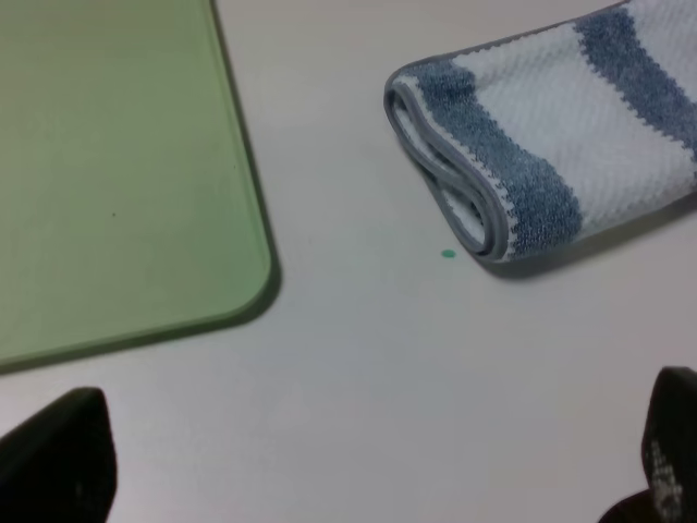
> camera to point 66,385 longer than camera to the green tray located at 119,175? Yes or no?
no
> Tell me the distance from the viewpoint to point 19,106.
17.1 inches
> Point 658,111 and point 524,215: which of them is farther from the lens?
point 658,111
